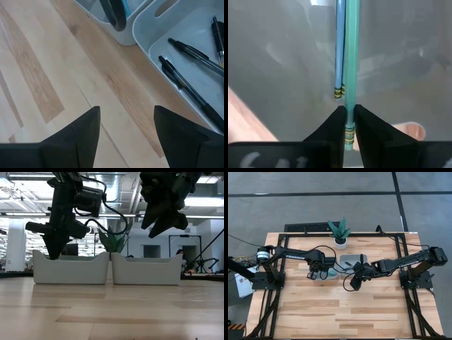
The actual distance between point (286, 99) and the teal pencil located at (350, 55) is close to 13.5 centimeters.
From where the picture was taken, point (391, 96) is about 16.7 centimeters away.
The vector from point (433, 32) to point (359, 72) has a length of 7.3 centimeters.
Between point (381, 52) and the teal pencil located at (350, 55), the one lying at greater depth is point (381, 52).
Of point (364, 109) and point (307, 89), the one farther from the camera is point (307, 89).
Measured from the camera, point (433, 32) is 13.0 centimeters away.
Point (359, 72) has a depth from the camera of 15.8 centimeters.
